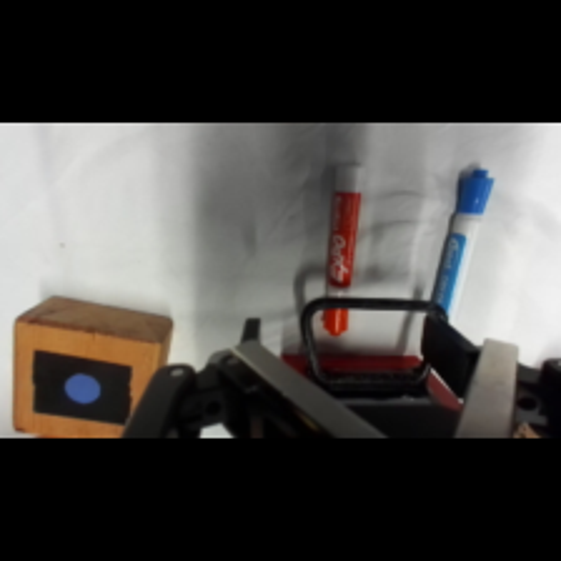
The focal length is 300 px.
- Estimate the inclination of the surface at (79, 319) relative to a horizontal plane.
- ~86°
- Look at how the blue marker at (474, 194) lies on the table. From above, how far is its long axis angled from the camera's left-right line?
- ~84°
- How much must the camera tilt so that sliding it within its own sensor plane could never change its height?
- ~17°
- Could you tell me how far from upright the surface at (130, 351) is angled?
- ~89°
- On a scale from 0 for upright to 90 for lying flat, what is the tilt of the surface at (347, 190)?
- ~77°
